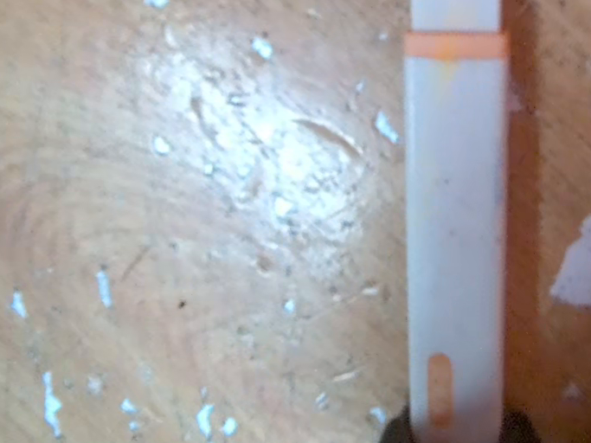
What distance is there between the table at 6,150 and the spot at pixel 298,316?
Approximately 5.3 cm
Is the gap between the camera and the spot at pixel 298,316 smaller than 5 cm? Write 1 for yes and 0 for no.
0
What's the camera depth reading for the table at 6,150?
Approximately 10.9 cm
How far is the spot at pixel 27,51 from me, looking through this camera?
Approximately 10.0 cm
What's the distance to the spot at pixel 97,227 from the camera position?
Approximately 10.9 cm
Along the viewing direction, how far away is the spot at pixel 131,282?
Approximately 11.1 cm
